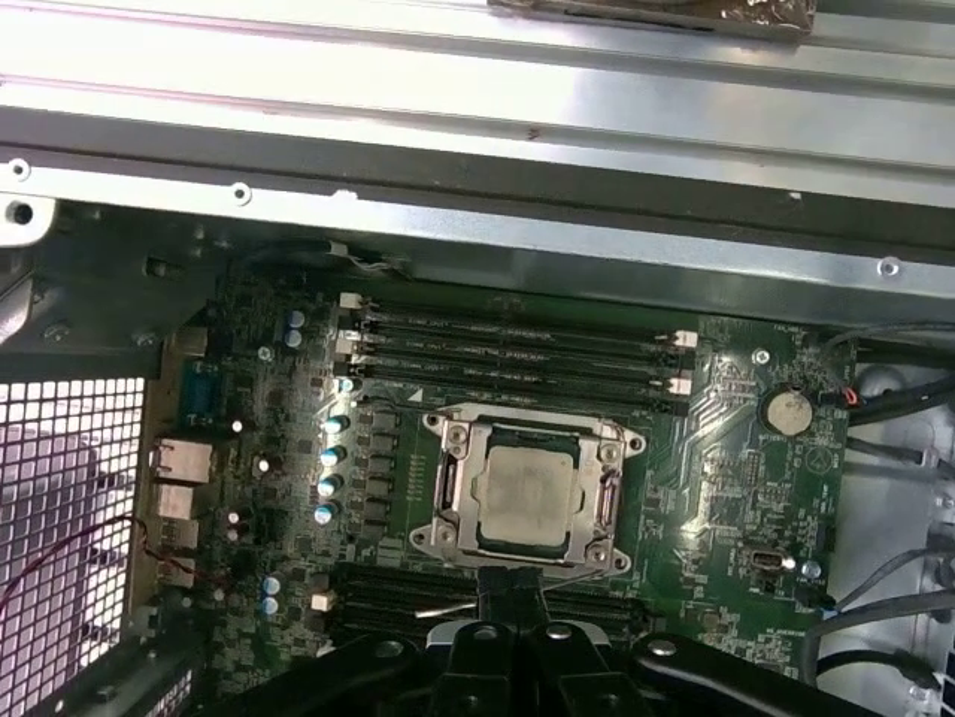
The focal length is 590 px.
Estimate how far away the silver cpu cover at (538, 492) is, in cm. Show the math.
Physical span ≈ 8.3 cm
Opposite edges: (435, 481), (618, 501)
Apparent span = √((618 − 435)² + (501 − 481)²) = 184 px
Depth = focal length × physical span / apparent span = 590 × 8.3 / 184 = 26.6 cm
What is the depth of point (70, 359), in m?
0.20
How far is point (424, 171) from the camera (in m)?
0.12
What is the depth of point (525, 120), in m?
0.30
